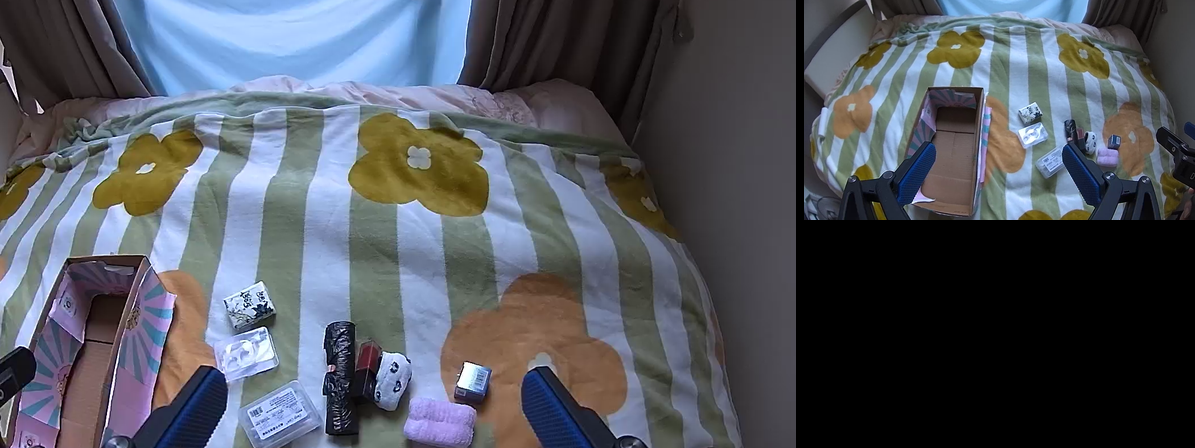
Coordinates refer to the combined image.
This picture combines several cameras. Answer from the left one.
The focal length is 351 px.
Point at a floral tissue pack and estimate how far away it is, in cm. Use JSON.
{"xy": [252, 303], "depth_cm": 44.5}
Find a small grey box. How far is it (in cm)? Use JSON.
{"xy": [472, 382], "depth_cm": 37.1}
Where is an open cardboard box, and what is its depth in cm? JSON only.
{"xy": [88, 366], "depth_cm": 37.7}
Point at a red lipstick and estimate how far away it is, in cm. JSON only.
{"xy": [368, 364], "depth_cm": 38.2}
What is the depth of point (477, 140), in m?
0.60
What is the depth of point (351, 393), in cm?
36.6
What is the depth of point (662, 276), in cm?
43.8
